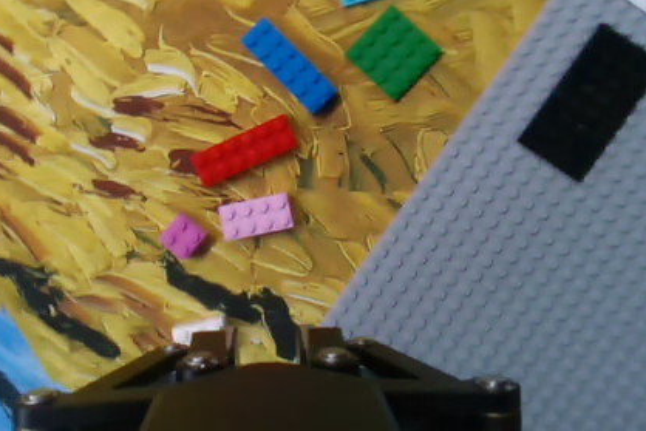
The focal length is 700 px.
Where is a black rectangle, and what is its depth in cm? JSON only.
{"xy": [575, 124], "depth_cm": 31.9}
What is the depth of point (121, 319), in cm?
32.8
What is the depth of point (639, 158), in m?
0.317
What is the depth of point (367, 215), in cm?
32.4
